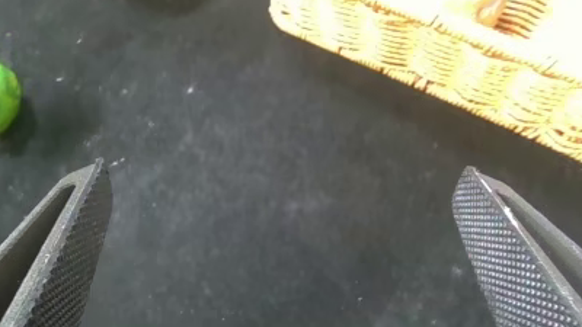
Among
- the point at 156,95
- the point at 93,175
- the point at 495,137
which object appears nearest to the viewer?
the point at 93,175

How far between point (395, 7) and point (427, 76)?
2.16 inches

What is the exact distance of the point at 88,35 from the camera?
38.4 centimetres

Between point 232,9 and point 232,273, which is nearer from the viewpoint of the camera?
point 232,273

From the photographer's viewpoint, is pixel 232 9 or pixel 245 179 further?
pixel 232 9

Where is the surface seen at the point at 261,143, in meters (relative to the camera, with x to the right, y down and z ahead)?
(-0.020, -0.013, 0.313)

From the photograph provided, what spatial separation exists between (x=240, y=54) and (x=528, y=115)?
0.621 ft

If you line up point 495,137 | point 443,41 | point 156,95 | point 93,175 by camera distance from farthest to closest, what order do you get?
point 156,95 > point 495,137 > point 443,41 > point 93,175

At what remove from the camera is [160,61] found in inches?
14.08

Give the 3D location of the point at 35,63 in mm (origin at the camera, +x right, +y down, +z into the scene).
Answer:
(-212, -83, 380)

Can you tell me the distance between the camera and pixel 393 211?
0.915ft

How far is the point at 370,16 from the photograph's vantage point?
0.920 feet

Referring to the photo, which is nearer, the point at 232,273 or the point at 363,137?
the point at 232,273

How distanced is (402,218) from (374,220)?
0.015m

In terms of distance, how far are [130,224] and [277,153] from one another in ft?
0.353

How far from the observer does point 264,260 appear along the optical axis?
0.278 metres

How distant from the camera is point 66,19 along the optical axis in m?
0.396

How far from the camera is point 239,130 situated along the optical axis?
0.320 meters

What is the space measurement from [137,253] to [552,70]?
246mm

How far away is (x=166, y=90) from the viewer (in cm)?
34.5

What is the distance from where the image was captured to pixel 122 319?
0.275 meters

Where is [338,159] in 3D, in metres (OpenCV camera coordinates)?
(0.029, -0.002, 0.299)

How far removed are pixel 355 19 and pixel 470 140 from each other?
0.321 feet
